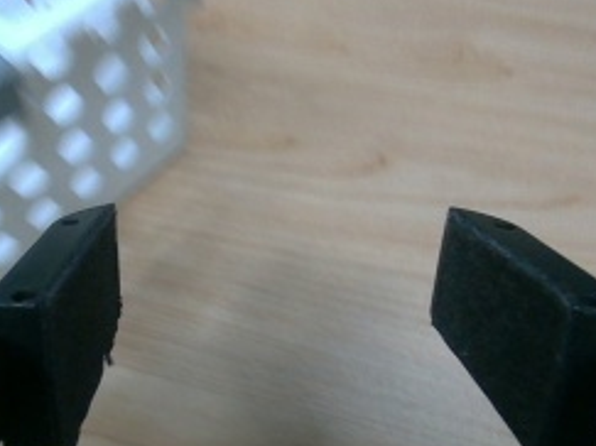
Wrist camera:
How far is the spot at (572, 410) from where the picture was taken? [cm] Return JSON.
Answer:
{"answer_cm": 7.5}
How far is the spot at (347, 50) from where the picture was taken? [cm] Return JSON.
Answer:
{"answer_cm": 22.8}
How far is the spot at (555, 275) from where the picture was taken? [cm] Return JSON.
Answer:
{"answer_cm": 7.8}
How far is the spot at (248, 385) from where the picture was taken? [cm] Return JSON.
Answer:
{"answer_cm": 14.3}
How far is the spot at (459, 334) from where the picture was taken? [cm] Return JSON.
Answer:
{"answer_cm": 9.8}
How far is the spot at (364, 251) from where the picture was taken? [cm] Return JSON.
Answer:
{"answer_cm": 17.2}
